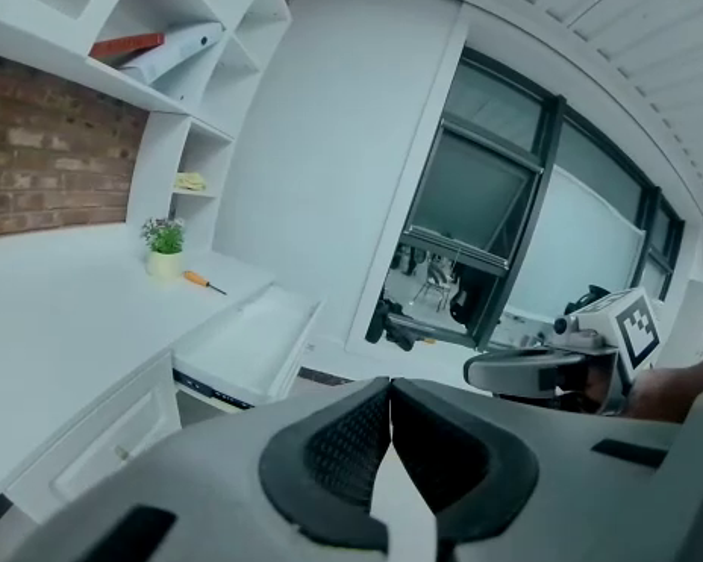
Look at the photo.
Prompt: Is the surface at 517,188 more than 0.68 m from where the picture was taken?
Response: Yes

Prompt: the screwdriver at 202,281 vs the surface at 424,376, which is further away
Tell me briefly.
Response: That's the surface at 424,376.

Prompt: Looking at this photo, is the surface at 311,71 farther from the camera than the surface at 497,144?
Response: No

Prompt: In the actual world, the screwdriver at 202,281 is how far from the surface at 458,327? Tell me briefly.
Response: 1.70 m or so.

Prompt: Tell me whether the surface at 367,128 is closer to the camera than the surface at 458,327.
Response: Yes

